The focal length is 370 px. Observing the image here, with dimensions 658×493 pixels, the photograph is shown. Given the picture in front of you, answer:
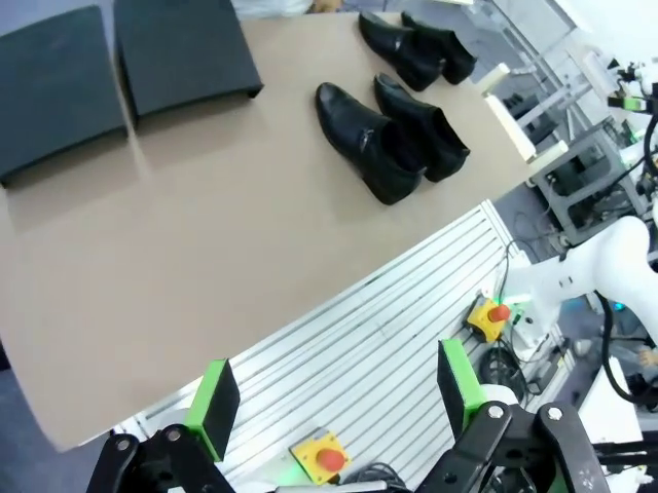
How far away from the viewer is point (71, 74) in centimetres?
41.3

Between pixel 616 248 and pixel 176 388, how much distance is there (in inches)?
32.12

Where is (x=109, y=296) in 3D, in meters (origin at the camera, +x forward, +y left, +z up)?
(0.444, 0.298, -0.060)

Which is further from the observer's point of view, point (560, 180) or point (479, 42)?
point (479, 42)

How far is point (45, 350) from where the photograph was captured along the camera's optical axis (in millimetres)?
383

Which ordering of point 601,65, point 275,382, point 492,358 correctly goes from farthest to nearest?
1. point 601,65
2. point 492,358
3. point 275,382

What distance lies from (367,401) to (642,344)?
7.816 feet

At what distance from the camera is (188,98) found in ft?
1.660

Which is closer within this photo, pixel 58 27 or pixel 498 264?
pixel 58 27

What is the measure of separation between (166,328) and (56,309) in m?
0.162

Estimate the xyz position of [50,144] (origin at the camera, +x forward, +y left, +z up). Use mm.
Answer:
(397, 384, 149)

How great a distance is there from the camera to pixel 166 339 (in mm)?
460

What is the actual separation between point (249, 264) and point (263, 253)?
0.029 m

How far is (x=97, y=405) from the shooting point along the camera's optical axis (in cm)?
39.3

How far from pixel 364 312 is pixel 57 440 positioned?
594mm

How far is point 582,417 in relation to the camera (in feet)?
2.612

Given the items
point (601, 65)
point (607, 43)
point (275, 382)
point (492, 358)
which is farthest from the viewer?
point (607, 43)

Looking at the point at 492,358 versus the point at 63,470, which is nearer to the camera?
the point at 492,358

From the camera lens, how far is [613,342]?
2.061 m

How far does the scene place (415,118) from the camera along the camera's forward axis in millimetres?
682

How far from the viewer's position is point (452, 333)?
2.685ft

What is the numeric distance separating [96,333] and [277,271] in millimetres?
278

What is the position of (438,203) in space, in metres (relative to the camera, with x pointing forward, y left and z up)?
(0.732, -0.219, 0.098)
